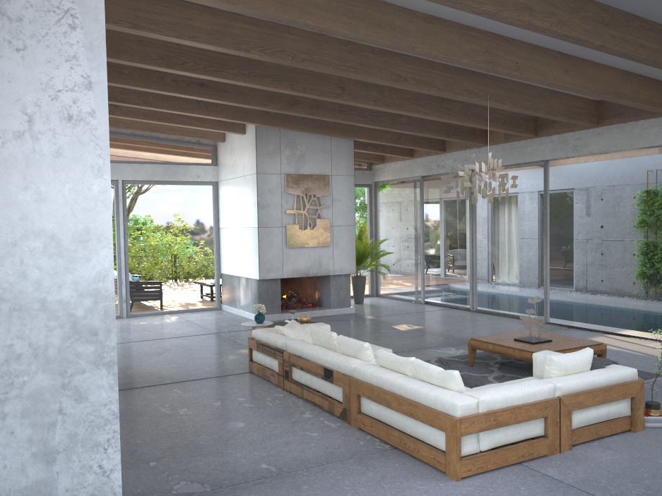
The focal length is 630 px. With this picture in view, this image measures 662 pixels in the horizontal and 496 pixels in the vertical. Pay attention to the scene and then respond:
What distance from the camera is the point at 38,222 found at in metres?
2.09

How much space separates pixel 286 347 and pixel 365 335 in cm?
334

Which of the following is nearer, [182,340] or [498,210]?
[182,340]

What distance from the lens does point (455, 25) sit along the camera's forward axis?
21.5ft

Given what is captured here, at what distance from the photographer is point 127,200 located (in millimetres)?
12212

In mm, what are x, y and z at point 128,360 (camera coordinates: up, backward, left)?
(-1480, -8217, 2671)

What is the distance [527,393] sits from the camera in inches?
178

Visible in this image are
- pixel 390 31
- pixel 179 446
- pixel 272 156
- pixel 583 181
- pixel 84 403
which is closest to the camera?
pixel 84 403

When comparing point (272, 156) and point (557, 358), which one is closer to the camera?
point (557, 358)

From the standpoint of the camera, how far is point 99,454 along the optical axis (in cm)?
220

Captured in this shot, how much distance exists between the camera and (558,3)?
563 centimetres

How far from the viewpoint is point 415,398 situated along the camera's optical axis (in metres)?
4.59

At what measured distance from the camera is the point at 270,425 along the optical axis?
5.40 metres

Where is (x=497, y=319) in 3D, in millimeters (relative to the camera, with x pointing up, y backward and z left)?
(-1268, -11133, -2948)

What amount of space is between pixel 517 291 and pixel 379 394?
689 centimetres

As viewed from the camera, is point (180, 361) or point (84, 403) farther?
point (180, 361)

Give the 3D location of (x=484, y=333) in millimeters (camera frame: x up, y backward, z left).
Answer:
(-1329, -9734, -2381)

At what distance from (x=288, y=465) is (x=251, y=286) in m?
7.31

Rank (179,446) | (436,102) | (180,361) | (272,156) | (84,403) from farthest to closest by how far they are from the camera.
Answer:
(272,156), (436,102), (180,361), (179,446), (84,403)

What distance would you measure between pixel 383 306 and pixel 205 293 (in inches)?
147

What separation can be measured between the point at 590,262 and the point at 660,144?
6525 mm

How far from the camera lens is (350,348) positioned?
5729 millimetres

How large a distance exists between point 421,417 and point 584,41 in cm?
382
